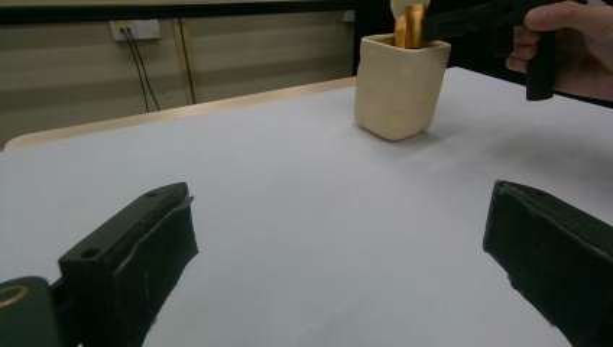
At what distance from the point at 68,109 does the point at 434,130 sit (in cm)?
139.9

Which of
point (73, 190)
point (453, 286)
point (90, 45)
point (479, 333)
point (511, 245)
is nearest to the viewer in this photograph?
point (511, 245)

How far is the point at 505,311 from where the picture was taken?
0.202m

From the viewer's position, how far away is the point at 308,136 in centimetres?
38.9

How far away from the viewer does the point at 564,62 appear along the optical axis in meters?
0.323

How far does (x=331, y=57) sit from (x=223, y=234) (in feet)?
5.907

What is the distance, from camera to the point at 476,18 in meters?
0.297

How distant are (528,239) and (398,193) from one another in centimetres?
23.2

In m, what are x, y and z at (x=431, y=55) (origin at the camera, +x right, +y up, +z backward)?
(0.132, 0.125, -0.331)

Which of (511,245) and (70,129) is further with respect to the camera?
(70,129)

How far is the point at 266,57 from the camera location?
1.636 metres

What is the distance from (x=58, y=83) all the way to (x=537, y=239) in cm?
153.3

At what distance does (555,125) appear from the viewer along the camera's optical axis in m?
0.443

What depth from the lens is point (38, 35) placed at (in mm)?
1089

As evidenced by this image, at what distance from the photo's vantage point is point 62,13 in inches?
32.79

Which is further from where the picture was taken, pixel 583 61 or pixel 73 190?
pixel 583 61

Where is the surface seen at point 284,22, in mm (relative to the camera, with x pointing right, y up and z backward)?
(-116, 775, -1598)

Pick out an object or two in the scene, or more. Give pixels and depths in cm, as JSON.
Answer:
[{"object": "cup", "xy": [396, 87], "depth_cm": 34.2}]
